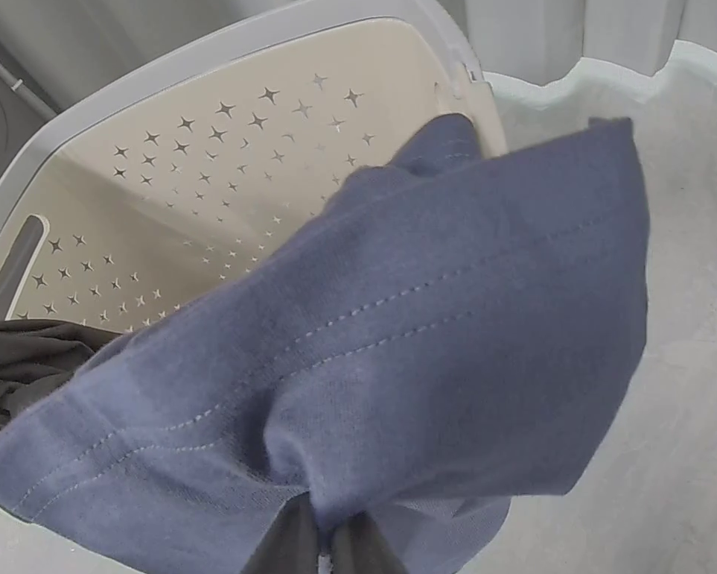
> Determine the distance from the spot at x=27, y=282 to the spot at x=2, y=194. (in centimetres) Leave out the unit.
8.5
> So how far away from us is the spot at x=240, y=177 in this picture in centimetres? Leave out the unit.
34.7
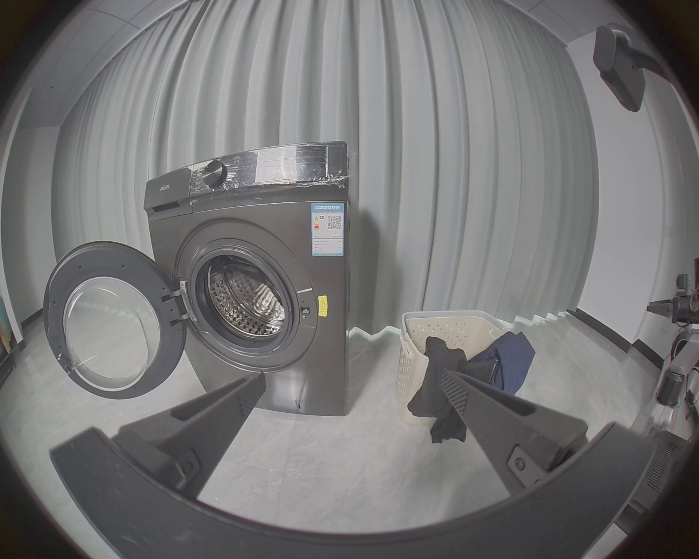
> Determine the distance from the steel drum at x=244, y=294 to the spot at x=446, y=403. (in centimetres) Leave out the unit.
76.8
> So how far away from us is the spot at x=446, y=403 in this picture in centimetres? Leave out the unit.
39.9
